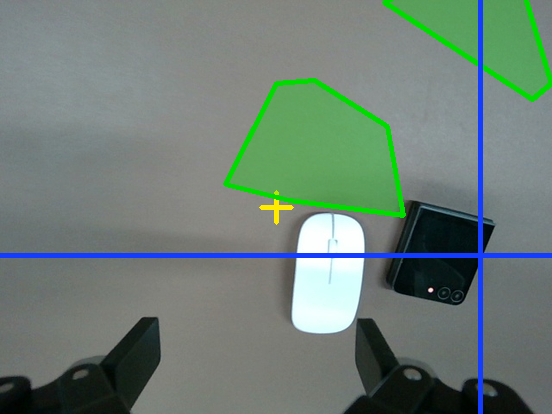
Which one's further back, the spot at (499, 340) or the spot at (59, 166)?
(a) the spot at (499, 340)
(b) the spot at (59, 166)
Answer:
a
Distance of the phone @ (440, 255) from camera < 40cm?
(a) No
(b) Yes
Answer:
b
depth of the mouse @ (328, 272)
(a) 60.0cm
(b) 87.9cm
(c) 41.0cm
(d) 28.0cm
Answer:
d
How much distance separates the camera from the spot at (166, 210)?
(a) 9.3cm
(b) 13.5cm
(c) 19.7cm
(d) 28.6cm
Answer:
d
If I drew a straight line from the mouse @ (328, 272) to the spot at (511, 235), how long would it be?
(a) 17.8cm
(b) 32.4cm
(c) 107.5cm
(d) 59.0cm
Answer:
a
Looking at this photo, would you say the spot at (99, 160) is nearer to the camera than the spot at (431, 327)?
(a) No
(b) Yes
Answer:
b
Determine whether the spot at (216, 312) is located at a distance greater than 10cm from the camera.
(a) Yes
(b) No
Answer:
a
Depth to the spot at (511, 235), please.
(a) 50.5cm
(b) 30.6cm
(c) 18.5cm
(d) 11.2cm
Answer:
b
